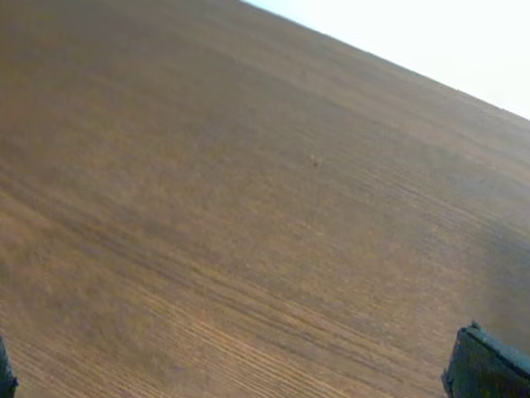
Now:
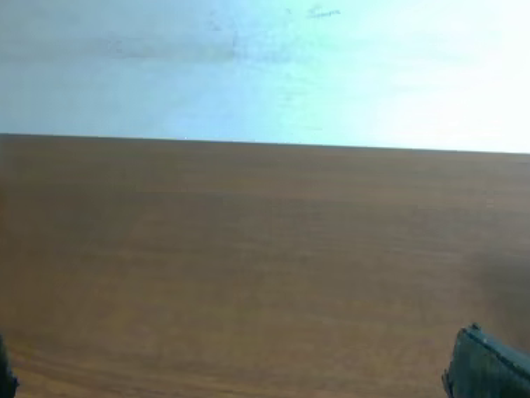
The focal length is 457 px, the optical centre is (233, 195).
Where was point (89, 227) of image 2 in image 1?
[94, 51]
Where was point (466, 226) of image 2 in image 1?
[489, 188]
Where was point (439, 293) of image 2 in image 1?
[441, 246]
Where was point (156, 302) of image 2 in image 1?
[146, 154]
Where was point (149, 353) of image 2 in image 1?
[124, 205]
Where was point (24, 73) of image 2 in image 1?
out of view
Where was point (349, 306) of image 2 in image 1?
[347, 227]
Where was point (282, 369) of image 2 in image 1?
[259, 266]
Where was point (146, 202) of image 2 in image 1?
[164, 46]
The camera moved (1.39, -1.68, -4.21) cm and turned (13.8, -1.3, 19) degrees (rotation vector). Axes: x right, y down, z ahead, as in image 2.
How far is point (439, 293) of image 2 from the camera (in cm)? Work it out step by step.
Match in image 1: (441, 246)
Lens distortion: small
Corrected for the turn = (441, 246) rotated by (-13.8, 1.3, -19) degrees = (486, 284)
Shift in x = 486 - 439 = 47 px
Pixels from centre = 486 - 233 = 253 px
Depth = (focal length * move right - pixels from centre * move ahead) / shift = (457 * 1.39 - 253 * (-4.21)) / 47 = (635.23 - (-1065.13)) / 47 = 1700.36 / 47 = 36.2 cm
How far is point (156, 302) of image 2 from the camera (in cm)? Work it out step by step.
Match in image 1: (146, 154)
Lens distortion: small
Corrected for the turn = (146, 154) rotated by (-13.8, 1.3, -19) degrees = (165, 292)
Shift in y = 292 - 302 = -10 px
Pixels from centre = 292 - 195 = 97 px
Depth = (focal length * move down - pixels from centre * move ahead) / shift = (457 * (-1.68) - 97 * (-4.21)) / (-10) = (-767.76 - (-408.37)) / (-10) = -359.39 / (-10) = 35.9 cm
